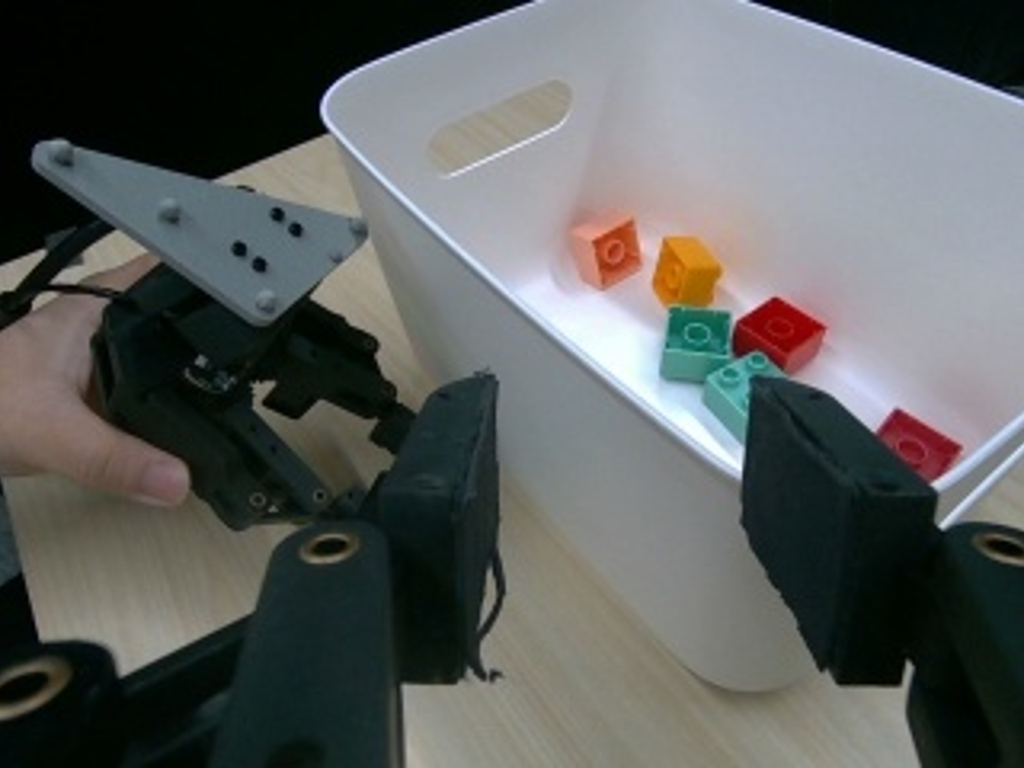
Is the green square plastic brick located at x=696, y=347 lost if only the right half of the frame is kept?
no
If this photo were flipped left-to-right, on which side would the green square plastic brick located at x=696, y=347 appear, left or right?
left
